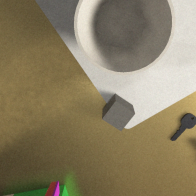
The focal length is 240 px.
Quick check: how far is the cup at (124, 23) from the block at (118, 112)?
approx. 10.9cm
So how far away from us is the cup at (124, 23) in this picture?
approx. 28.5cm
Pixel (51, 144): more than 75cm from the lens or not? Yes or no?
no
What depth does the camera see the key at (185, 125) at?
approx. 32.7cm
Out of pixel (62, 189) and pixel (180, 1), which is closer in?
pixel (180, 1)
